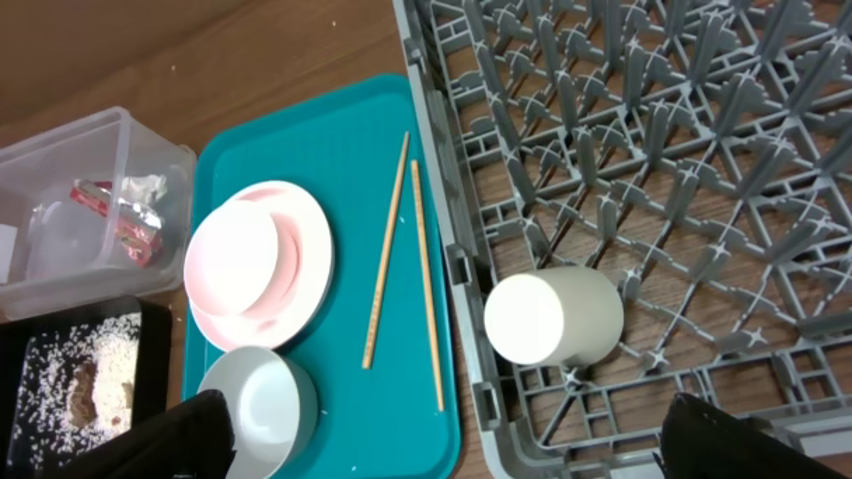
how far should the hand go to the side and up or down to be in front of the grey dish rack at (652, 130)
(1) 0.148 m to the right, 0.014 m up
(2) 0.148 m to the left, 0.014 m up
(1) 0.148 m to the right, 0.014 m up
